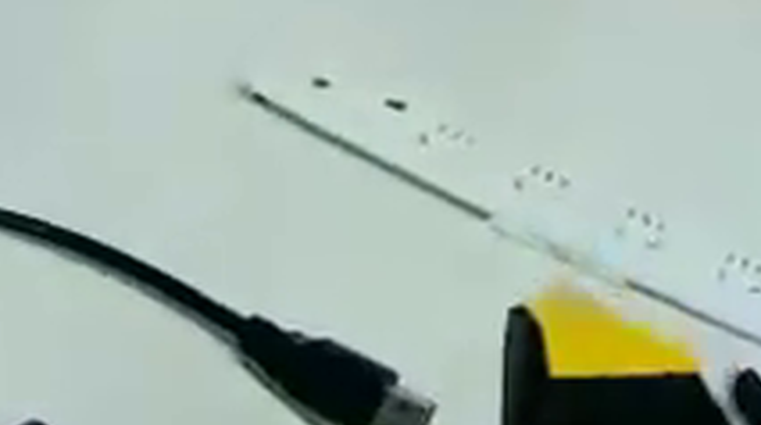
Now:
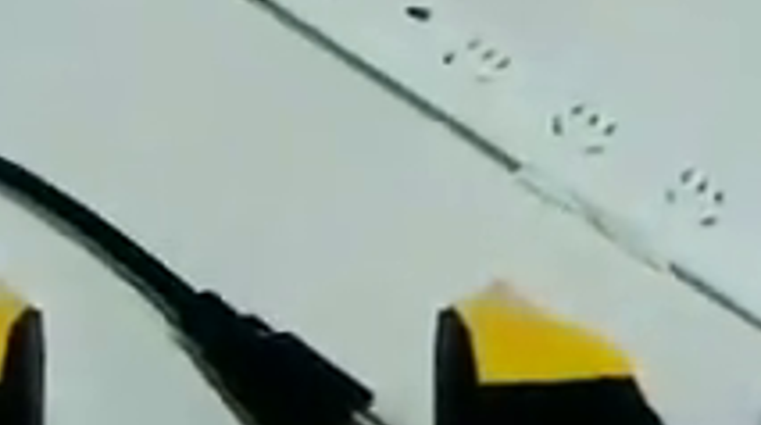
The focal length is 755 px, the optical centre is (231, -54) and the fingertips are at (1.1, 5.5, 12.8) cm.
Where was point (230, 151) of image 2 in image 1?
[251, 219]
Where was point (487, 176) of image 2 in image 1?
[463, 226]
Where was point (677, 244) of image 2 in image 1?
[628, 265]
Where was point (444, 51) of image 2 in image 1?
[419, 134]
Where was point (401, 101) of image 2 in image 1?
[386, 174]
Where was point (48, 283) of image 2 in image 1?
[118, 324]
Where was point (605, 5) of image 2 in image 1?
[557, 85]
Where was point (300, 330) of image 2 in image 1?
[332, 335]
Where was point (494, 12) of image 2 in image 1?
[461, 99]
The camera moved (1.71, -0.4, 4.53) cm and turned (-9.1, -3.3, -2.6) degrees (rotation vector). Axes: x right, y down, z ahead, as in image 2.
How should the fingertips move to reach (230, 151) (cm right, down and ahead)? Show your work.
Same point in image 1: (251, 219)
Lens distortion: too large to triangulate
Depth ≈ 18.9 cm
Right of the camera ≈ 0.0 cm
Down from the camera ≈ 5.3 cm
From the fingertips = (right, down, depth) - fingertips = (0.0, 5.3, 18.9) - (1.1, 5.5, 12.8) = (-1.1, -0.2, 6.1) cm
Between the fingers? no
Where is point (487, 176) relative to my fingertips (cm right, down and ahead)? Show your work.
Same point in image 1: (463, 226)
Lens distortion: too large to triangulate
Depth ≈ 19.0 cm
Right of the camera ≈ 7.0 cm
Down from the camera ≈ 6.3 cm
From the fingertips = (right, down, depth) - fingertips = (7.0, 6.3, 19.0) - (1.1, 5.5, 12.8) = (5.9, 0.8, 6.2) cm
Between the fingers? no
